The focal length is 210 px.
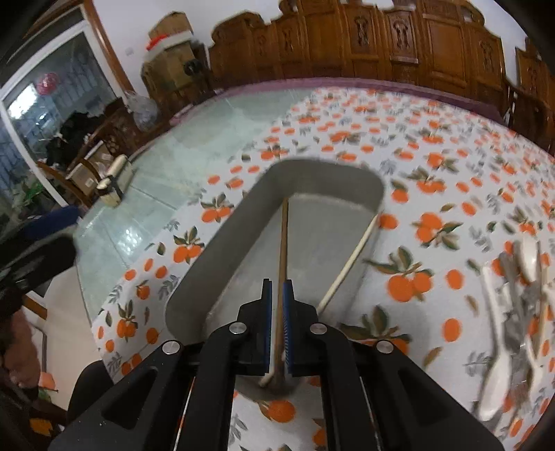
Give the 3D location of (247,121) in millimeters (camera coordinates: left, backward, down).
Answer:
(74, -488, -287)

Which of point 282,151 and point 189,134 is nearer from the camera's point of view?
point 282,151

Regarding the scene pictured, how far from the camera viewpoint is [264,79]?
48.38 inches

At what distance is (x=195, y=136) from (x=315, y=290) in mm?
559

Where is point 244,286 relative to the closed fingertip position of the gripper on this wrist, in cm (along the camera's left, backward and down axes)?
(3.2, -7.4, 1.5)

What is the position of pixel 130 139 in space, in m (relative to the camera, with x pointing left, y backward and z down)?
(1.019, -1.127, -0.663)

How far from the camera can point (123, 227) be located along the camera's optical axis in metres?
0.37

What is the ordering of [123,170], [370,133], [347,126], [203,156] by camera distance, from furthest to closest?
[123,170]
[203,156]
[347,126]
[370,133]

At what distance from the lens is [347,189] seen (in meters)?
0.22

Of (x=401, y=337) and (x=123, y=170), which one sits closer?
(x=401, y=337)

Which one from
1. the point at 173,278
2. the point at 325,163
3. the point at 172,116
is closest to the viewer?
the point at 325,163

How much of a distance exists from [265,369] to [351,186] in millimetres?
192

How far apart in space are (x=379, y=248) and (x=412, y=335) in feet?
0.29

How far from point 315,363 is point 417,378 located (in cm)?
3.8

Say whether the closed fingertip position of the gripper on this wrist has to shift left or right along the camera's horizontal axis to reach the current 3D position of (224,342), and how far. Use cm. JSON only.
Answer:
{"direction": "left", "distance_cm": 2.0}

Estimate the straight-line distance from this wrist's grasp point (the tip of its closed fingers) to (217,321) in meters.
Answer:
0.09

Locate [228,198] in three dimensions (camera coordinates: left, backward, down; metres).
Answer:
(0.069, -0.299, -0.051)

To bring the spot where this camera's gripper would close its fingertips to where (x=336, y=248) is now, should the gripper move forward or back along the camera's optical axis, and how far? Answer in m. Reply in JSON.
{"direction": "forward", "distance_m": 0.071}

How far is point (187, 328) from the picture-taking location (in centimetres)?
16.4

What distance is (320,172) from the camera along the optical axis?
8.65 inches

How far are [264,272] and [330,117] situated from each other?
35.0cm

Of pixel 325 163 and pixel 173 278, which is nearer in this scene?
pixel 325 163

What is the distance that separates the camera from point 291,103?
1.600 ft

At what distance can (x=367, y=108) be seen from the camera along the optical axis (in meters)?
0.38

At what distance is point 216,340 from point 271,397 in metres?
0.11

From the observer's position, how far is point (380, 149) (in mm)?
279

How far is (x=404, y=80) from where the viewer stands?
0.73 metres
